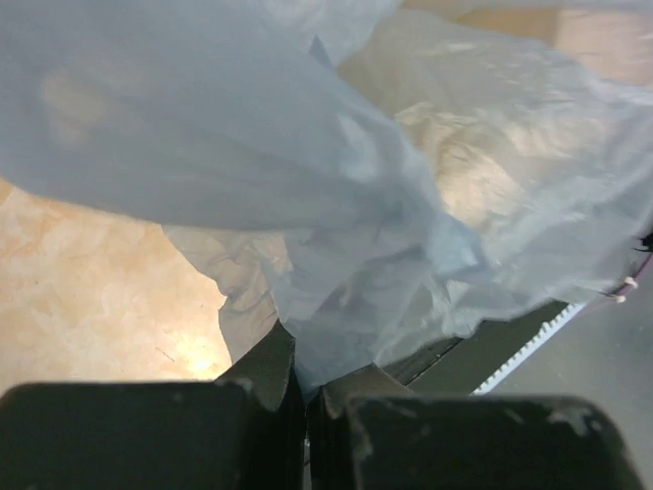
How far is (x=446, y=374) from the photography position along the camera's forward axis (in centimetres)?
45.5

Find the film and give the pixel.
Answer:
(327, 194)

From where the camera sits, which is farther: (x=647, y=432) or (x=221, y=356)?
(x=647, y=432)

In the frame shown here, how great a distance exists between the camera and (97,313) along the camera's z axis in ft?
1.135

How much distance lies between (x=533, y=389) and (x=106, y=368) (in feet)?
1.459

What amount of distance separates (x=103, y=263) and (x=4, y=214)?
0.080 m

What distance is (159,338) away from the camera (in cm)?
36.3

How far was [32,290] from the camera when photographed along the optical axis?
0.329m

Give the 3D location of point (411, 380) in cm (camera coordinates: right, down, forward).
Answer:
(8.5, 13.5, 44.3)

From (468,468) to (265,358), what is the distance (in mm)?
63

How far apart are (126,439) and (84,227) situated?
36.4 cm

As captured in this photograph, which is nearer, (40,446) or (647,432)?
(40,446)

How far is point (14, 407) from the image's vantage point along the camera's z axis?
0.032 meters

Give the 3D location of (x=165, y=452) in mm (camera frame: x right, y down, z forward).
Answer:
(-11, 15, 30)

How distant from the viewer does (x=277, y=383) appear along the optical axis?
0.247 ft

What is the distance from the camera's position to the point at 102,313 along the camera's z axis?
34.7cm

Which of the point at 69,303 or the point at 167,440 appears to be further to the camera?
the point at 69,303

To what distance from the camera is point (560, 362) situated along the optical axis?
20.63 inches
